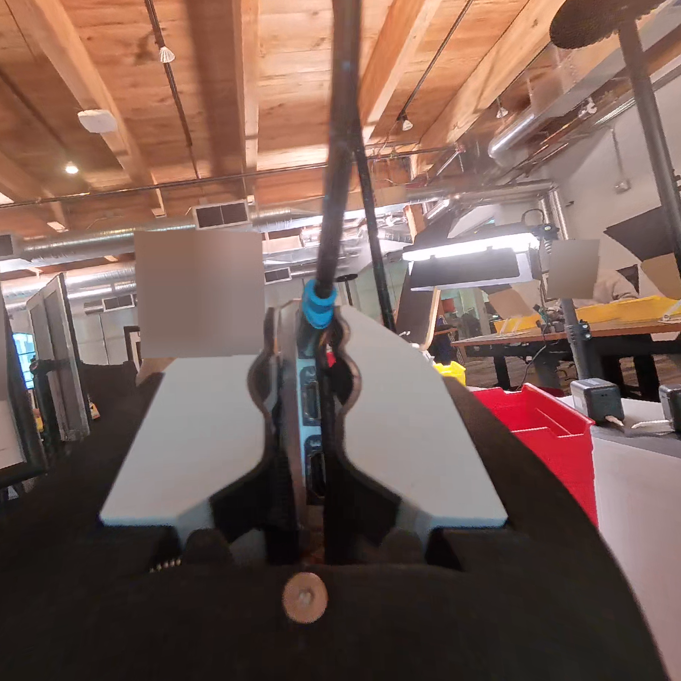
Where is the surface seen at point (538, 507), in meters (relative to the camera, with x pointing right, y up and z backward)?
(0.033, -0.029, -0.070)

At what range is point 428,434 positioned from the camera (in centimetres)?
8.1

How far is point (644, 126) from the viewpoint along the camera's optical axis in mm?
1407

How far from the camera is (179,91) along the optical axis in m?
3.334

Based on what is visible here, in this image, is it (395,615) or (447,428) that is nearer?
(395,615)

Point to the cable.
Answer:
[334, 85]

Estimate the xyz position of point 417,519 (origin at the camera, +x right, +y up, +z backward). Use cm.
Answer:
(1.2, -3.0, -6.6)

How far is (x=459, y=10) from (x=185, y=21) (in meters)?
2.252

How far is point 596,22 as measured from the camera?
4.807 feet

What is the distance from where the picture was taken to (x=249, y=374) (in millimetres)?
93

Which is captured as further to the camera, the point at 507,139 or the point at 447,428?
the point at 507,139

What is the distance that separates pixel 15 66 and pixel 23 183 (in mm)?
1561

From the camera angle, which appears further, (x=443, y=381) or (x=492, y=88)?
(x=492, y=88)

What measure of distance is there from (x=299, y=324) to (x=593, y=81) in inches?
174.01

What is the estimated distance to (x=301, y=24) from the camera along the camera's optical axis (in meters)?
3.000

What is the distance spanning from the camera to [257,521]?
7.6 cm

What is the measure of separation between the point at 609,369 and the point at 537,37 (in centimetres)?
289.4

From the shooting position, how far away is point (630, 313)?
220.3 centimetres
